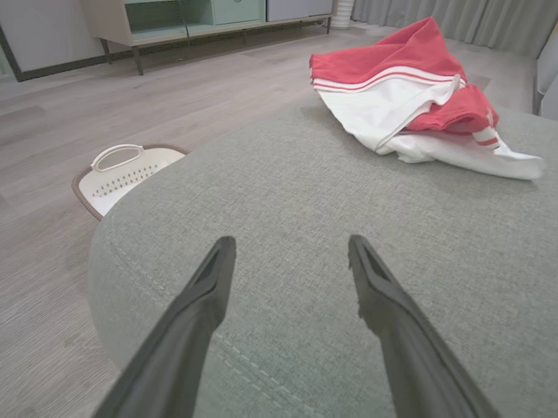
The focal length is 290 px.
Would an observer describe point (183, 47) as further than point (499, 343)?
Yes

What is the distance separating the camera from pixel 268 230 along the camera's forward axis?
18.8 cm

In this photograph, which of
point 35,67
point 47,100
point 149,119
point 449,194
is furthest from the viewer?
point 35,67

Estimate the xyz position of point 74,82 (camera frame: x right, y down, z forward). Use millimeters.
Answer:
(-1045, -651, 1487)

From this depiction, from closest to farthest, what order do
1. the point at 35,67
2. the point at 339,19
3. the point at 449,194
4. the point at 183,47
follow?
the point at 449,194, the point at 35,67, the point at 183,47, the point at 339,19

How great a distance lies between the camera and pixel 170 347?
64 millimetres

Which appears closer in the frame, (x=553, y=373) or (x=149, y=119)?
(x=553, y=373)

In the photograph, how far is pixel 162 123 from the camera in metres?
1.145

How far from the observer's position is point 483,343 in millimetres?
129

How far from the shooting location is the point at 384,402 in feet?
0.382

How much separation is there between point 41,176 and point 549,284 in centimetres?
112.1

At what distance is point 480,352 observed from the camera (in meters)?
0.126

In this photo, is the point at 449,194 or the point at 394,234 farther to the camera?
the point at 449,194

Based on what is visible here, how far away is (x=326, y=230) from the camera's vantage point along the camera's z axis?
185mm

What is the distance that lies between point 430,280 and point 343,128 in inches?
6.41

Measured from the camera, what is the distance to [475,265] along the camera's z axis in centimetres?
15.8

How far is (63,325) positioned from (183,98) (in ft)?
3.622

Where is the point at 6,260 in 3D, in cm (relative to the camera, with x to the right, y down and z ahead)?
(-60.1, 11.5, 62.2)

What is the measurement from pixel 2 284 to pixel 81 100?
101.4 centimetres

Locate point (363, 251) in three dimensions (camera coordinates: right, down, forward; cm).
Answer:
(2.8, 1.4, 9.2)

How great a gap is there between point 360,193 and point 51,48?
6.311 ft

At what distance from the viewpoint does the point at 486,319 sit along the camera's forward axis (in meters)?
0.137

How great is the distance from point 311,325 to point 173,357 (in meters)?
0.093
